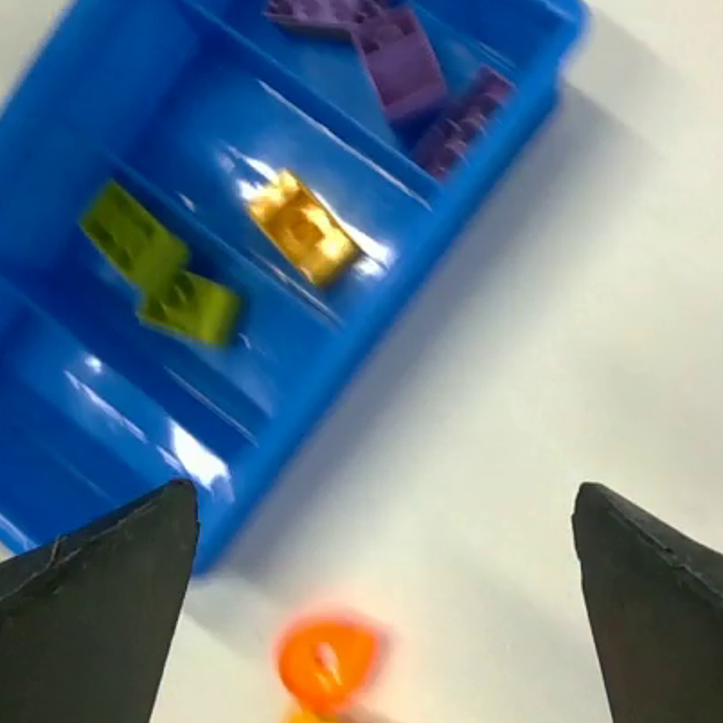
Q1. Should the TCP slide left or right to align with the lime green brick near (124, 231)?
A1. left

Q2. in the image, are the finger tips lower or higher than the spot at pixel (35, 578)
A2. higher

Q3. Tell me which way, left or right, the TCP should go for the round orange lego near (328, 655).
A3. left

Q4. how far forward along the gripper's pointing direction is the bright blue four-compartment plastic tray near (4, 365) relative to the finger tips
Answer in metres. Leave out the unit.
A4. 0.20

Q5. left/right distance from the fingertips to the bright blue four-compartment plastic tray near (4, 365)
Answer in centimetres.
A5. left 23

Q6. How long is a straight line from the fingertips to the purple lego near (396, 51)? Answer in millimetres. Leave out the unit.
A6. 259

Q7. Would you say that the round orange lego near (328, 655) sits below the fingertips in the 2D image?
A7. yes

